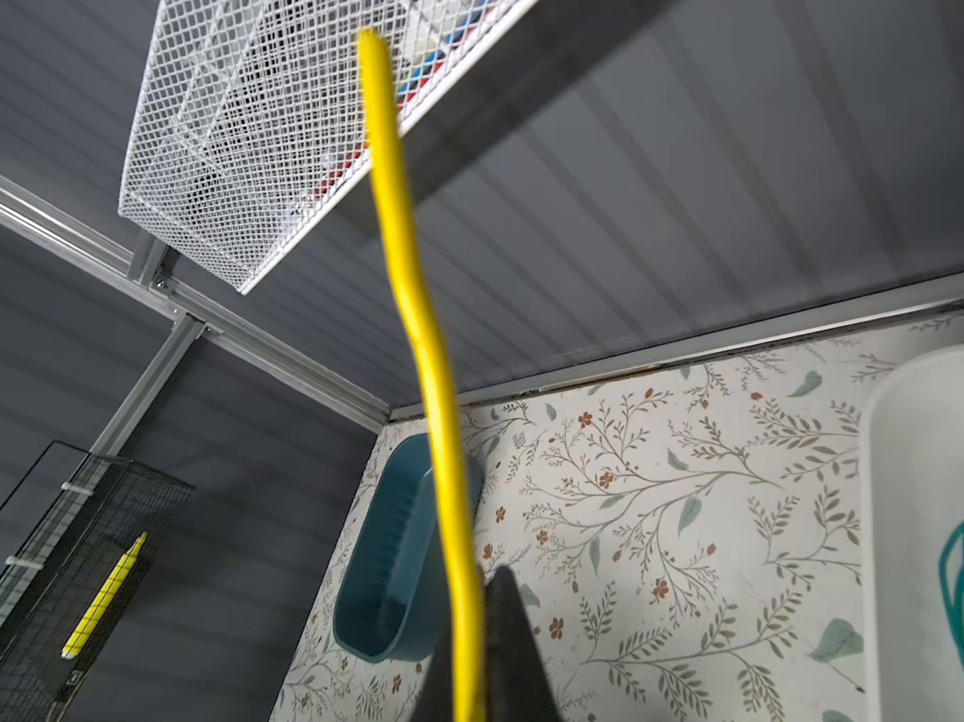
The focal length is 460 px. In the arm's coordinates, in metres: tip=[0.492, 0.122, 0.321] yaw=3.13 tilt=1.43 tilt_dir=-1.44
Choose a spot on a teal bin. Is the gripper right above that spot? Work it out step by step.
Teal bin: at (409, 606)
Where the gripper would land: below the picture
Gap right in the picture ~ -0.336 m
Gap up in the picture ~ 0.167 m
Picture right, in the arm's axes = (cos(yaw), sin(yaw)) = (cos(3.13), sin(3.13)) = (-1.000, 0.012)
Picture up, in the arm's axes = (-sin(yaw), cos(yaw)) = (-0.012, -1.000)
Move = gap right * picture right + gap up * picture up = -0.336 * (-1.000, 0.012) + 0.167 * (-0.012, -1.000) = (0.334, -0.171) m
Target = tip + move = (0.492, 0.122) + (0.334, -0.171) = (0.826, -0.049) m
Distance to move = sqrt(0.334**2 + (-0.171)**2) = 0.375 m
Lined up (within 0.02 m)? 0.375 >= 0.02, so no
